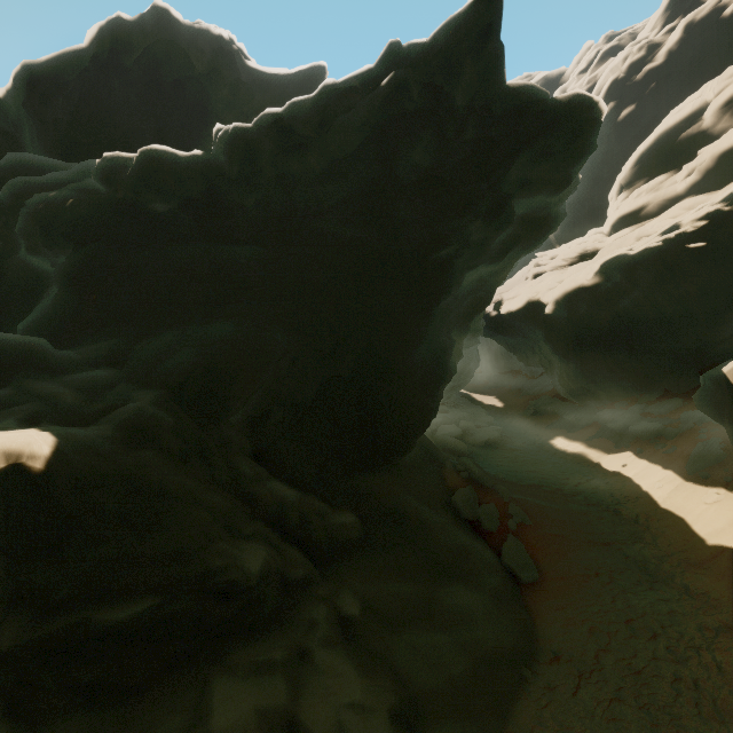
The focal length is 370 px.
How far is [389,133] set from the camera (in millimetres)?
12031

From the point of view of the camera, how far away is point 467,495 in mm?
12930

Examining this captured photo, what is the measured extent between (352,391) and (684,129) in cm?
3563

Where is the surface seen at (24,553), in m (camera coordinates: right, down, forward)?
(-5.23, 2.86, 5.61)

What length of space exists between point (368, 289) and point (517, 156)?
670 cm

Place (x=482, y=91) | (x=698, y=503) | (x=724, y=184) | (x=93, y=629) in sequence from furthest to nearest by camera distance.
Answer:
(x=724, y=184)
(x=698, y=503)
(x=482, y=91)
(x=93, y=629)

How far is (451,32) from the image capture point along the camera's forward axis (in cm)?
1235

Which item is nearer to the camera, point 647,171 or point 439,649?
point 439,649

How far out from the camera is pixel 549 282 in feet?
94.6

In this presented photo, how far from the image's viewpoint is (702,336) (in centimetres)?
2003

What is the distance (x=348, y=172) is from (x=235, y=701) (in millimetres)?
14841

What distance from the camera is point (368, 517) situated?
11164mm

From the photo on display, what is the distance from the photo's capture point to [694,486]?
14883mm

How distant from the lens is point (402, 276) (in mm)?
13133

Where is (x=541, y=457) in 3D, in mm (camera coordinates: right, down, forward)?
(10134, 5283, 21266)

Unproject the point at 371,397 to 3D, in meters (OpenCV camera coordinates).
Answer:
(0.17, 1.04, 12.10)

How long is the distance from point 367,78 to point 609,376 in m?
23.1

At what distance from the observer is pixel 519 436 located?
25875 millimetres

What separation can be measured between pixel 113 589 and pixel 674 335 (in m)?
27.6

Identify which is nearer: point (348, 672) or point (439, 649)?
point (348, 672)

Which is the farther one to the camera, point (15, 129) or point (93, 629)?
point (15, 129)

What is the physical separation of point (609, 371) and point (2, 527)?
29071mm

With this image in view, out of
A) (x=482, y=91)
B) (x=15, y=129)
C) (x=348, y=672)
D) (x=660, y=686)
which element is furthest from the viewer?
(x=15, y=129)
